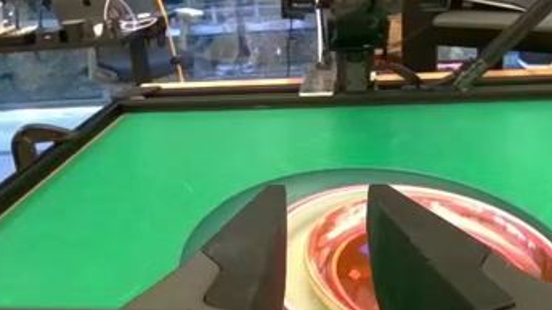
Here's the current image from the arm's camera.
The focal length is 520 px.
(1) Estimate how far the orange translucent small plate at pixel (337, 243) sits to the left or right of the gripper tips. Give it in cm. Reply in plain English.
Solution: To line the gripper up with the orange translucent small plate at pixel (337, 243), it needs to move 3.0 cm right.
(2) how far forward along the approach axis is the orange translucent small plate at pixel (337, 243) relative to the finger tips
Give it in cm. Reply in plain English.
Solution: Depth-wise, along the approach, the orange translucent small plate at pixel (337, 243) lies in front of the fingers by 19.3 cm.
